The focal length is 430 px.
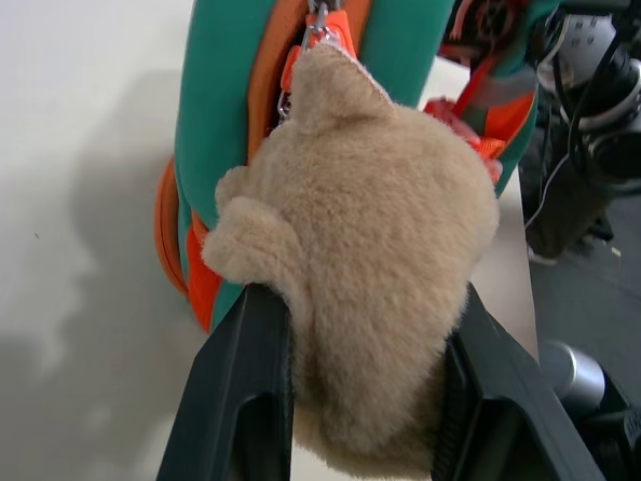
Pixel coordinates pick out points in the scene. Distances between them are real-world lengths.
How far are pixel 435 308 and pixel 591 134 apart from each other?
1.228 feet

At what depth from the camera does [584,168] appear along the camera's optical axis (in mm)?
381

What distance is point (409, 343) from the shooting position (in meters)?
0.06

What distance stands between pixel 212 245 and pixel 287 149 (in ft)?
0.08

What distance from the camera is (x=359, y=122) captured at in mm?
79

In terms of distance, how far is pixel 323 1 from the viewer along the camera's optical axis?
11.3 cm

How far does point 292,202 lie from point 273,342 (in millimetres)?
26

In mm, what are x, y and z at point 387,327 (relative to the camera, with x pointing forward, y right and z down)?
(64, 10, 13)

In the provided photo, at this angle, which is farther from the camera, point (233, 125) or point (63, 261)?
point (63, 261)

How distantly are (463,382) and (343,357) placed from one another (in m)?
0.02

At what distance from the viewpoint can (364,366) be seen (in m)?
0.07

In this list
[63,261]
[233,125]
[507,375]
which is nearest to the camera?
[507,375]

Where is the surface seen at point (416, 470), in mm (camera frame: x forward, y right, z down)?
(70, 16, 38)

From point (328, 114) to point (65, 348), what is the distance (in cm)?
20.6

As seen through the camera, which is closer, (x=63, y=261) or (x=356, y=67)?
(x=356, y=67)

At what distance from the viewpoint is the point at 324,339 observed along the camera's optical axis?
69 mm

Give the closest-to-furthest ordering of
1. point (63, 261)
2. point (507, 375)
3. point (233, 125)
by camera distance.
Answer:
1. point (507, 375)
2. point (233, 125)
3. point (63, 261)

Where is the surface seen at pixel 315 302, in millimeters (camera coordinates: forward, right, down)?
(71, -1, 10)

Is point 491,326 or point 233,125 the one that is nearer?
point 491,326

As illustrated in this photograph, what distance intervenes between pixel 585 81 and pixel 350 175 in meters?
0.34

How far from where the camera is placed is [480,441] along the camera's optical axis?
61 millimetres

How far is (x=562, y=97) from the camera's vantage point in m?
0.34

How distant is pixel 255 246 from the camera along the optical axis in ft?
0.24
